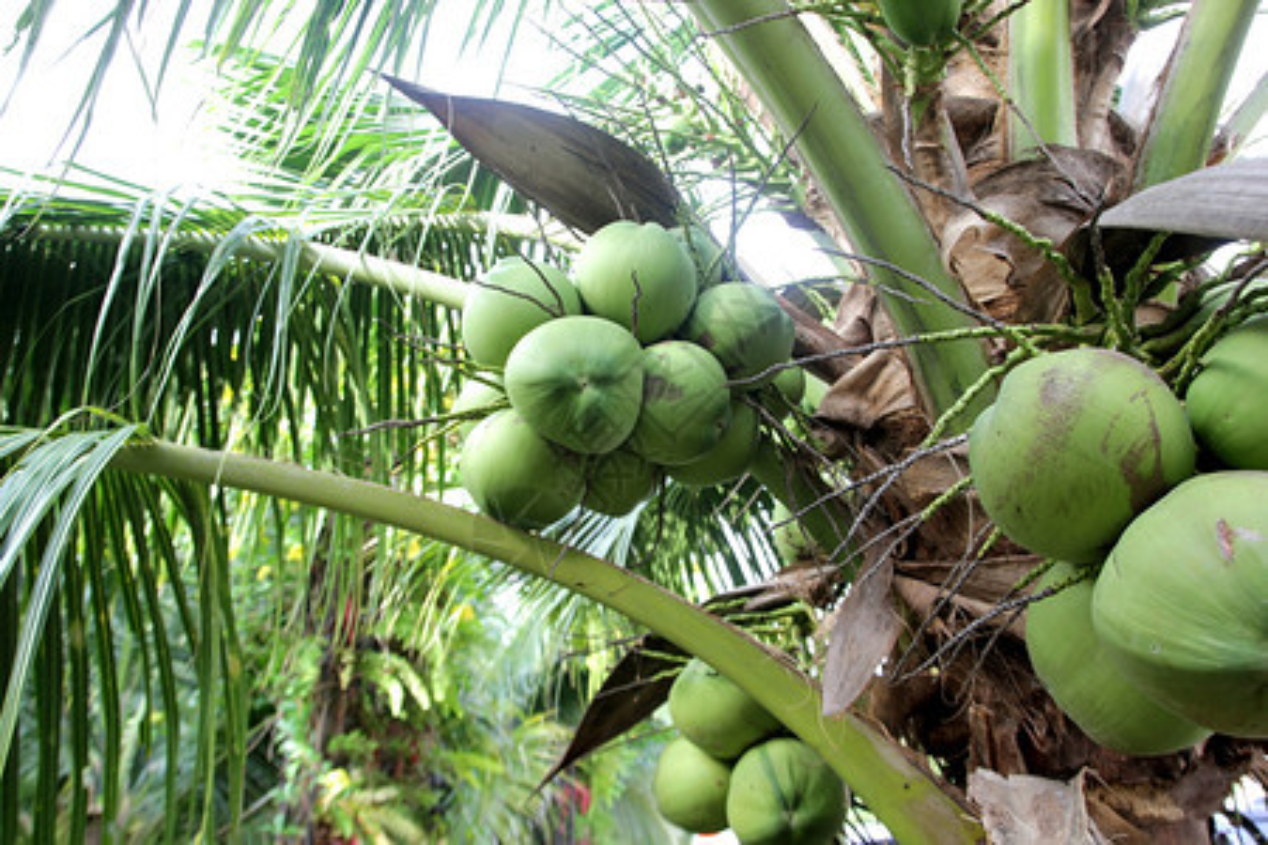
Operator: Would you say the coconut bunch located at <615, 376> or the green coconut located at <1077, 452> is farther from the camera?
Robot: The coconut bunch sits farther back.
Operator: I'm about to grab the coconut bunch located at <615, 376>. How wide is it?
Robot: Looks like 0.47 m.
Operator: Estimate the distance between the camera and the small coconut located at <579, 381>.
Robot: 2.20 m.
